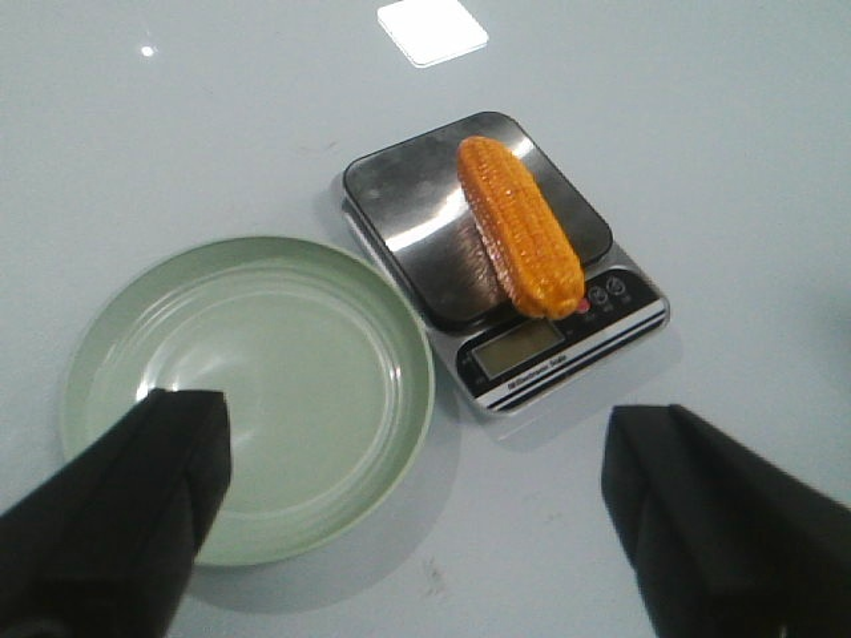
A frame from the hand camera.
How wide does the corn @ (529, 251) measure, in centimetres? I'd say 4.3 cm.
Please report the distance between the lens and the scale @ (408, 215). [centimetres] About 41.1 cm.
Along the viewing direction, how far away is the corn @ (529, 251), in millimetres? About 358 mm.
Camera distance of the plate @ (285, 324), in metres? Maybe 0.399 m.
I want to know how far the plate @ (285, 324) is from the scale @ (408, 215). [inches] About 4.0 in, straight-line.
